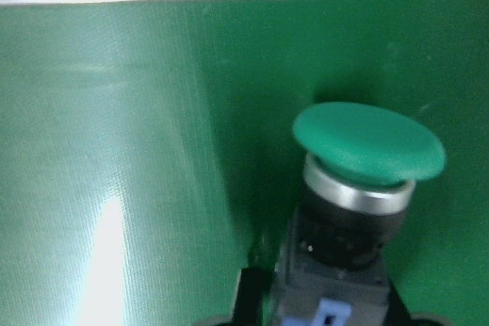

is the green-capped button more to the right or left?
Right.
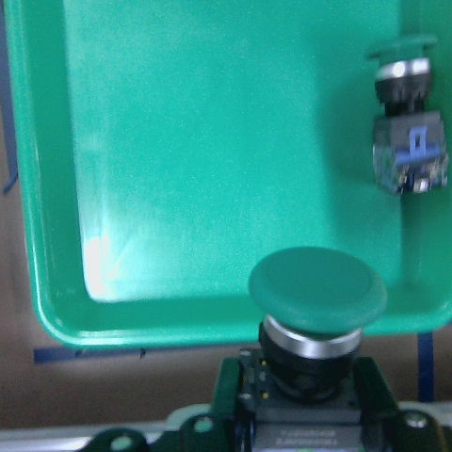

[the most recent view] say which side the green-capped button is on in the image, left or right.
Right.
